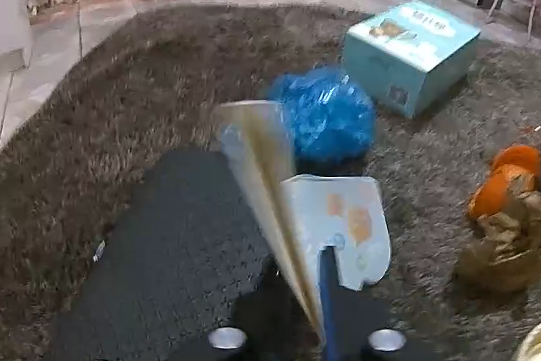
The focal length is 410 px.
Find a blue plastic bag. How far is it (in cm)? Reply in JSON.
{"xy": [329, 116], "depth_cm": 21.5}
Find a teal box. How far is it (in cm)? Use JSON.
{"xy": [410, 53], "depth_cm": 27.3}
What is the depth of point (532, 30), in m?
2.221
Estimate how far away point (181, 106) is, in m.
0.272
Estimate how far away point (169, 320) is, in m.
0.148
